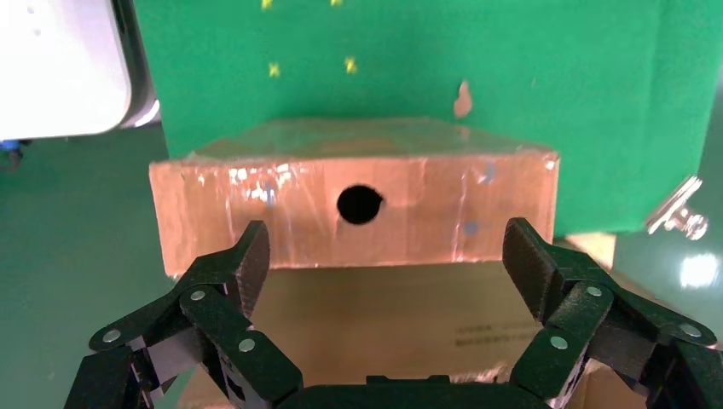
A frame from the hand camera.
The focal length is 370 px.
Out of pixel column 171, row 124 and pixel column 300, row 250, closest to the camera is pixel column 300, row 250.
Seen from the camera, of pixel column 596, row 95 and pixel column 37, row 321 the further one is pixel column 37, row 321.
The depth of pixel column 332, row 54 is 0.34 meters.
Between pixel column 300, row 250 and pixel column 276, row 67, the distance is 0.24 meters.
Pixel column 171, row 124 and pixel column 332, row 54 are 0.17 meters apart.
